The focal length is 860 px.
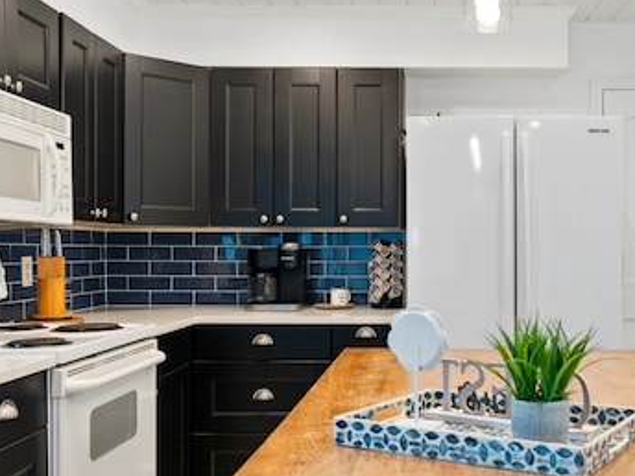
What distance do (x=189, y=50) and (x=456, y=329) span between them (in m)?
1.87

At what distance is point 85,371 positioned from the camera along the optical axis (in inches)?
96.5

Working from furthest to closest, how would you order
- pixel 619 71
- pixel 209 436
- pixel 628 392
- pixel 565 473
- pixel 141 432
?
pixel 619 71 > pixel 209 436 > pixel 141 432 > pixel 628 392 > pixel 565 473

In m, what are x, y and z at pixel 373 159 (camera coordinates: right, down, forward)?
(0.27, -0.37, 4.13)

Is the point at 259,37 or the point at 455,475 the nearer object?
the point at 455,475

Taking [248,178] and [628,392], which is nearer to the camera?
[628,392]

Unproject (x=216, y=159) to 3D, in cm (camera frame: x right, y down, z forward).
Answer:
(-48, -38, 411)

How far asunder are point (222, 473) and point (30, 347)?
1650mm

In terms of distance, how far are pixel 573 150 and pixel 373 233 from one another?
3.62 ft

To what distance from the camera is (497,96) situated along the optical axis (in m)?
4.63

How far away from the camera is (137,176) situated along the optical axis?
12.4ft

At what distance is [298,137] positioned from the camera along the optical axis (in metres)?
4.13

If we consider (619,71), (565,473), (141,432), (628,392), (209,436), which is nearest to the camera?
(565,473)

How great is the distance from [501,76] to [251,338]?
1.97 metres

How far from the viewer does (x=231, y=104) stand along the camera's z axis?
412cm

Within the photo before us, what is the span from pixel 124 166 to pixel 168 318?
698 millimetres

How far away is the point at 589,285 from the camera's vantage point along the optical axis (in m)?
3.81

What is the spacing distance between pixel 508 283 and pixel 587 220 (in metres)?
0.44

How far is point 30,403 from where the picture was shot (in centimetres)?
218

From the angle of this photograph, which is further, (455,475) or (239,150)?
(239,150)

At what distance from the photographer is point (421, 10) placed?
14.0 feet

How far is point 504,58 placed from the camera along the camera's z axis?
14.2 ft

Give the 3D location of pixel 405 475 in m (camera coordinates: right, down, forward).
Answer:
(0.12, 0.34, 1.24)
